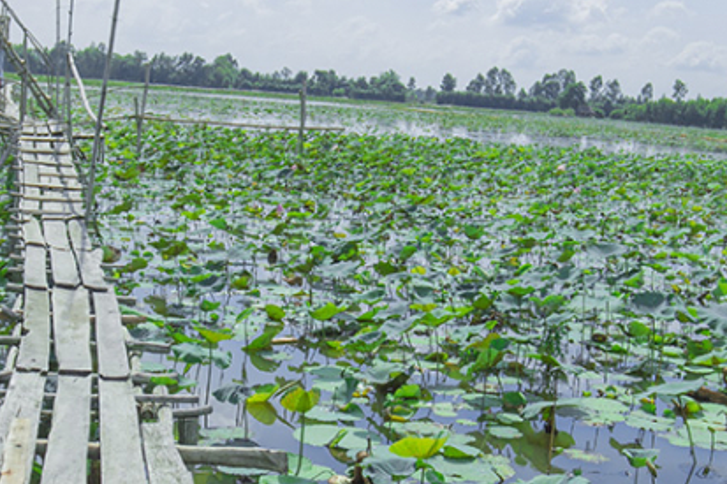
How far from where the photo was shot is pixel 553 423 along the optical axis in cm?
374

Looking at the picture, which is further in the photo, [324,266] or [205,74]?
[205,74]

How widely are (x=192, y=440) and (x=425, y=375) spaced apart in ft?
5.12

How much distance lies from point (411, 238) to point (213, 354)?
312 cm

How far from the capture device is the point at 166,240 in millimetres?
6055

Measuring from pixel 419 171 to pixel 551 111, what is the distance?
182 feet

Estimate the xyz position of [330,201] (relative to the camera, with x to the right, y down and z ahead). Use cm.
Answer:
(-36, -45, 942)

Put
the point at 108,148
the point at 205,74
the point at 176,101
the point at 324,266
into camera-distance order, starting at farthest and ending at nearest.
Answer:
the point at 205,74 → the point at 176,101 → the point at 108,148 → the point at 324,266

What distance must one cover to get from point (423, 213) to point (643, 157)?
9.93m

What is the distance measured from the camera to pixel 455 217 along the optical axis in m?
8.26

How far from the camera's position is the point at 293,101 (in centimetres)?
5025

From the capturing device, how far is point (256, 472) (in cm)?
321

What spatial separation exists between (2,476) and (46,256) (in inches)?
115

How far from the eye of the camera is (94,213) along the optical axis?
640 cm

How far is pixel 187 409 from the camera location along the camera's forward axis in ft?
9.70

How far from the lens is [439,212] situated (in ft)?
28.9

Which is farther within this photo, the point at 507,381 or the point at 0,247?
the point at 0,247

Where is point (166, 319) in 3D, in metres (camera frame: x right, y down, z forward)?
(-0.98, 0.38, 4.35)

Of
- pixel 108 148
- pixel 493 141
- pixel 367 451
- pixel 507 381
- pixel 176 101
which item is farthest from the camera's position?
pixel 176 101

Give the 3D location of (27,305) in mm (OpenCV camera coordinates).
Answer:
(-1459, 272, 3791)

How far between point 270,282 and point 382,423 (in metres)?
2.17

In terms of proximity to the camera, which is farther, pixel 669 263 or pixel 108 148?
pixel 108 148

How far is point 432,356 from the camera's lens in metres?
4.42
